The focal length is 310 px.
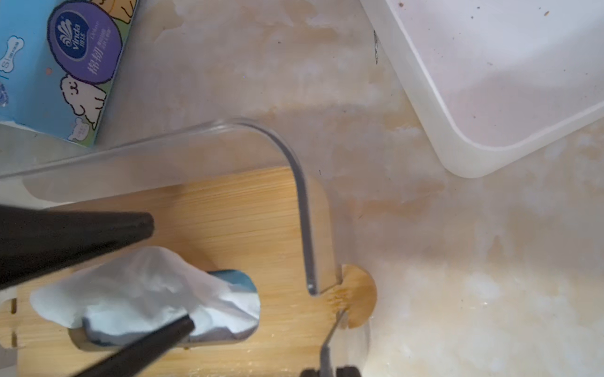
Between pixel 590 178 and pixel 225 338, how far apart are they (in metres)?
0.197

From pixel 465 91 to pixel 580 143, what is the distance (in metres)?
0.065

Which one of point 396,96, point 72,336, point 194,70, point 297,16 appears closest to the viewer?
point 72,336

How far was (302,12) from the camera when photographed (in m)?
0.226

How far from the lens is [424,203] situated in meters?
0.179

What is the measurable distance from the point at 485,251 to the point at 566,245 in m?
0.039

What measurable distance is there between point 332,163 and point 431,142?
61 mm

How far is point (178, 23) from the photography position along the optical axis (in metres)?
0.261

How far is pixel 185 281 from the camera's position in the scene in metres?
0.134

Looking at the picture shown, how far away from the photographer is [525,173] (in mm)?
164

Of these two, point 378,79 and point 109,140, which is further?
point 109,140

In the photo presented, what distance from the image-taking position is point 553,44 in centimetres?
16.9

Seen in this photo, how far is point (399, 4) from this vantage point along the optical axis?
0.202 m

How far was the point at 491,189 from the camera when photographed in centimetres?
16.9

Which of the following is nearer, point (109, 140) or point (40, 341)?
point (40, 341)

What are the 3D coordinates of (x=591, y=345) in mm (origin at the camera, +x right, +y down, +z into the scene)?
(146, 74, 141)

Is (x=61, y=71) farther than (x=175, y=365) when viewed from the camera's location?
Yes

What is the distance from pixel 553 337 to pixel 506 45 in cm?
15.1

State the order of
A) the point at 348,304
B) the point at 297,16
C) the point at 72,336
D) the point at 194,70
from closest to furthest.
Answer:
the point at 348,304
the point at 72,336
the point at 297,16
the point at 194,70

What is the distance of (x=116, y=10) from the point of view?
25.5 centimetres

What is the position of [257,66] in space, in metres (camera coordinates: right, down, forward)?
(-0.030, -0.079, 0.232)

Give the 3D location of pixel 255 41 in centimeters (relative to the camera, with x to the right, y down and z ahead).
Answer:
(-3.1, -9.7, 23.5)

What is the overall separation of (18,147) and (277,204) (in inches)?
11.49
